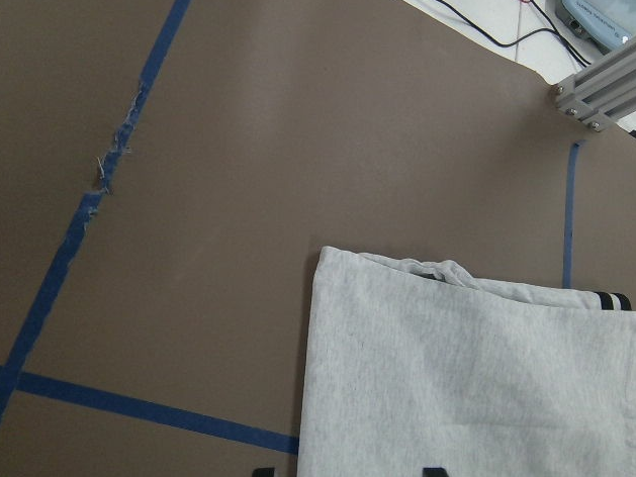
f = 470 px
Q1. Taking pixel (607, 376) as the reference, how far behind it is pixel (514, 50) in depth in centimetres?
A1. 24.5

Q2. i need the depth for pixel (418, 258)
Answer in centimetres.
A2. 38.0

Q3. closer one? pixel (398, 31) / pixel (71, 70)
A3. pixel (71, 70)

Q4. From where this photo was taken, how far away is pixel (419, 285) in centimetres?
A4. 36.5

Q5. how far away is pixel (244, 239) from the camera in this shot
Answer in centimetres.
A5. 32.7

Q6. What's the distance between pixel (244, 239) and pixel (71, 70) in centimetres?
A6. 15.9

